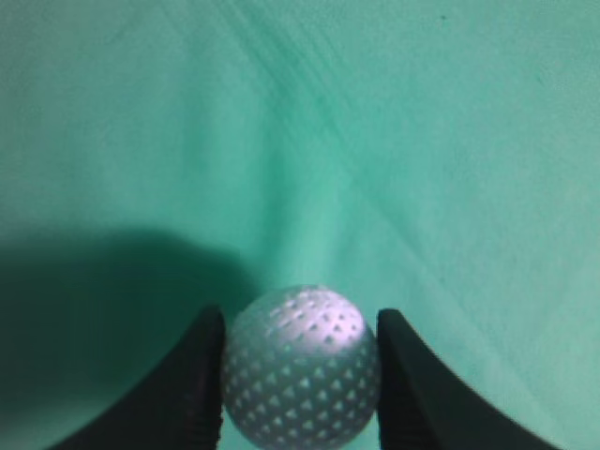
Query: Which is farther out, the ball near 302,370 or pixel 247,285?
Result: Pixel 247,285.
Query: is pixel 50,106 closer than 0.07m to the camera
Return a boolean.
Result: False
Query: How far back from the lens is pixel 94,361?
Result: 0.134m.
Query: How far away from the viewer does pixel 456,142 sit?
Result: 0.147m.
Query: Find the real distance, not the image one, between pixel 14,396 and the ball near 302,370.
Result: 0.093m.
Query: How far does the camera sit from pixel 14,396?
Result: 0.132m.
